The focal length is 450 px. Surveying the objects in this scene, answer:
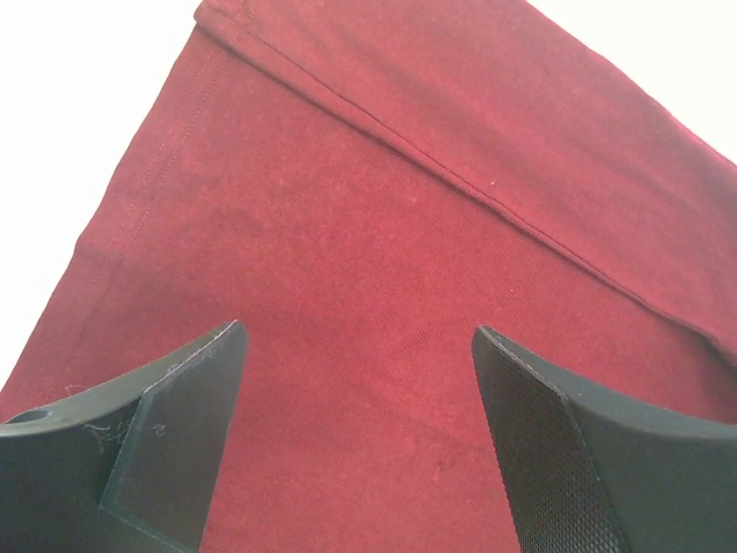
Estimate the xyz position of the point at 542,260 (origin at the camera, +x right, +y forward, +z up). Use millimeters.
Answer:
(111, 271, 12)

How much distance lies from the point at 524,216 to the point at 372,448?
0.531ft

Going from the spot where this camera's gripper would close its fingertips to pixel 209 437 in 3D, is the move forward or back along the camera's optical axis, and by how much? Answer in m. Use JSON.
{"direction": "back", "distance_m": 0.032}

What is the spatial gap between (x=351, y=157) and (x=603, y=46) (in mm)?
174

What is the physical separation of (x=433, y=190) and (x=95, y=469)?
0.718 ft

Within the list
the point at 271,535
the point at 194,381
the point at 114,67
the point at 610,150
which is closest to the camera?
the point at 194,381

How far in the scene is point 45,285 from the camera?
216 mm

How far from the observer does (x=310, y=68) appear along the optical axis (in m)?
0.24

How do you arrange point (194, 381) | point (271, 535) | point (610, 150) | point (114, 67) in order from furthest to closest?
point (610, 150) → point (271, 535) → point (114, 67) → point (194, 381)

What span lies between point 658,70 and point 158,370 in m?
0.33

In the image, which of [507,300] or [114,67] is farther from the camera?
[507,300]

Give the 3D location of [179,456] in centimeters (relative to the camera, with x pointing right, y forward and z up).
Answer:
(-4.0, 9.8, -3.9)

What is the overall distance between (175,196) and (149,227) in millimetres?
20

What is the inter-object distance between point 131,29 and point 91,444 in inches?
8.75

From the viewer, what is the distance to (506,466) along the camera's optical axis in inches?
4.51

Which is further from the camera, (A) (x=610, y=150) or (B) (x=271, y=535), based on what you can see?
(A) (x=610, y=150)

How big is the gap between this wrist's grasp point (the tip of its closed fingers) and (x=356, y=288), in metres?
0.10

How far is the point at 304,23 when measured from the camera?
233 mm

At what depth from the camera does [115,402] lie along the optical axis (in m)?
0.08

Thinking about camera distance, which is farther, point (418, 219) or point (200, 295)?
point (418, 219)

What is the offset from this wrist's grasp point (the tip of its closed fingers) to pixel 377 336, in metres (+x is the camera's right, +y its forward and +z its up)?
(0.011, 0.103, -0.013)

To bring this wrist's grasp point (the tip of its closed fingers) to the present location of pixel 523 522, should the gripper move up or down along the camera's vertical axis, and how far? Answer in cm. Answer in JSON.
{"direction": "down", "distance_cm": 3.8}

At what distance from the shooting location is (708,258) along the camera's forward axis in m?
0.29

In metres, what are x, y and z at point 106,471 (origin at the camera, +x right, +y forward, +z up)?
(-0.040, 0.071, -0.030)

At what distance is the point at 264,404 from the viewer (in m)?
0.24

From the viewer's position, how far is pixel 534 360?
4.30 inches

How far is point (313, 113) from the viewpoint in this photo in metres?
0.24
